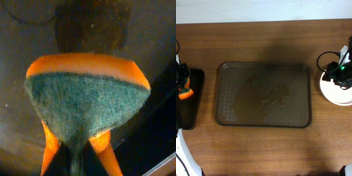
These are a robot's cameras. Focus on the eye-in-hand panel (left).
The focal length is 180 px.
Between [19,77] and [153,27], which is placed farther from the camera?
[19,77]

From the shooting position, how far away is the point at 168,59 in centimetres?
14.5

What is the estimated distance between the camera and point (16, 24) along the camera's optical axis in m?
0.134

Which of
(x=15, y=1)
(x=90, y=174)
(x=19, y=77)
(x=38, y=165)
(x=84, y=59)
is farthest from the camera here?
(x=38, y=165)

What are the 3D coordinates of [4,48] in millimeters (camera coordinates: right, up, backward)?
(-69, 33, -144)

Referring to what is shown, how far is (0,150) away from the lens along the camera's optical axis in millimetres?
208

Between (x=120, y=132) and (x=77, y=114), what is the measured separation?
107mm

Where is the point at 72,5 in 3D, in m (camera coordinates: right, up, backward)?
(-0.011, 0.059, -0.126)

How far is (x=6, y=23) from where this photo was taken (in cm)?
13.4

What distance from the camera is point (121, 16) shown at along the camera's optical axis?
130 millimetres

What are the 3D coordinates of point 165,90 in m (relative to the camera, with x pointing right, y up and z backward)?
(0.066, -0.002, -0.159)

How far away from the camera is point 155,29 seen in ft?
0.440

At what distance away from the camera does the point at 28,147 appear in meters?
0.203

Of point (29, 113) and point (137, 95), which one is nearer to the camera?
point (137, 95)

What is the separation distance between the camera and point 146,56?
0.145 meters

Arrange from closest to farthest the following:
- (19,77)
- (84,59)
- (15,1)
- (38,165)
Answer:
(84,59) → (15,1) → (19,77) → (38,165)

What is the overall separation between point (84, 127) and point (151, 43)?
0.093 meters

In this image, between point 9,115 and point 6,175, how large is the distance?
103 millimetres

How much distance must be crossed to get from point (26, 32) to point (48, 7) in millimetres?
26

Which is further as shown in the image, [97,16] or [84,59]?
[97,16]

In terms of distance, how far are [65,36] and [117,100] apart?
7.9 centimetres

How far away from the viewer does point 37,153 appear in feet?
0.684
